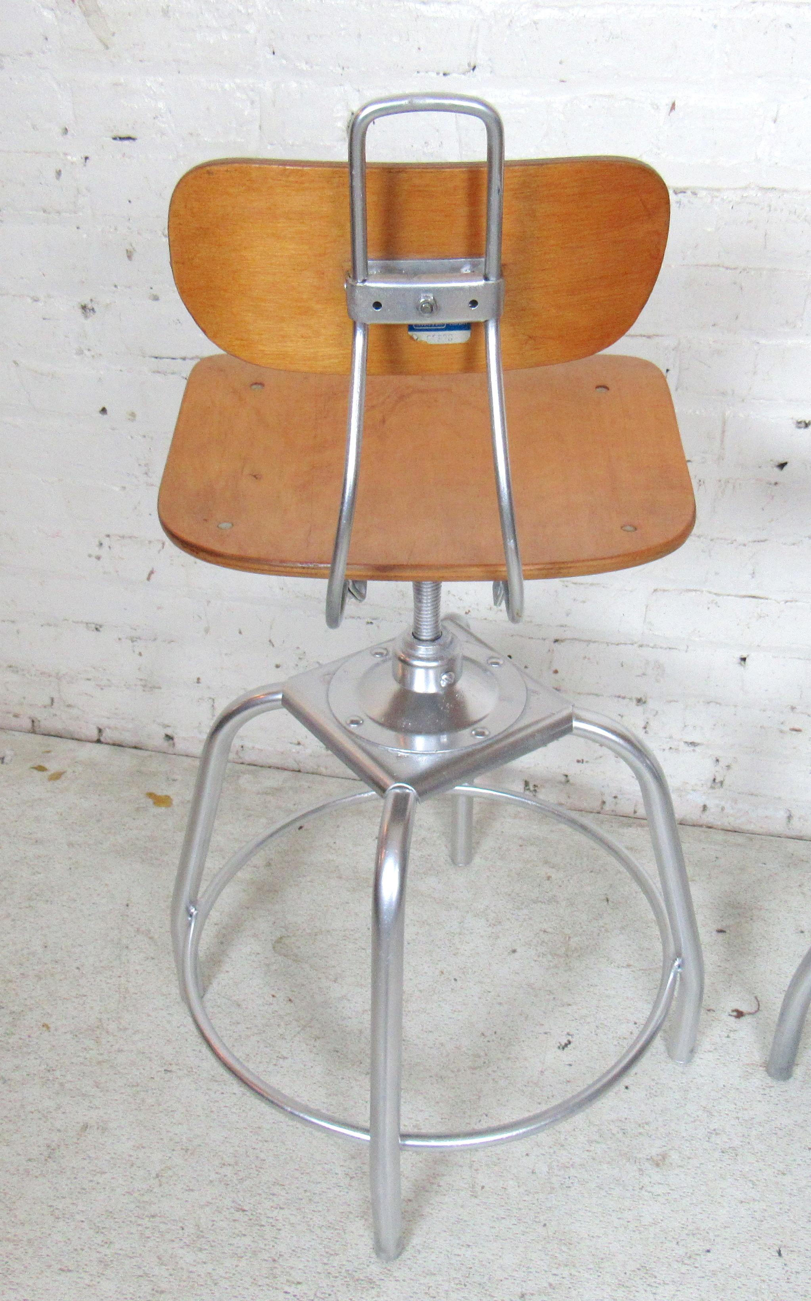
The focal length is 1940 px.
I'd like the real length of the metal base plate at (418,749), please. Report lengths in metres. 0.229
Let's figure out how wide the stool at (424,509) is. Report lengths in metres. 0.373
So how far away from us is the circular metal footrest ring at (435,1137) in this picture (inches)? 62.4
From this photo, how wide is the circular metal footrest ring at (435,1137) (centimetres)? 41.6
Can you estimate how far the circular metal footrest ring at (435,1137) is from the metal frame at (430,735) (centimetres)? 33.4
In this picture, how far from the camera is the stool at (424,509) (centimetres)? 136.7
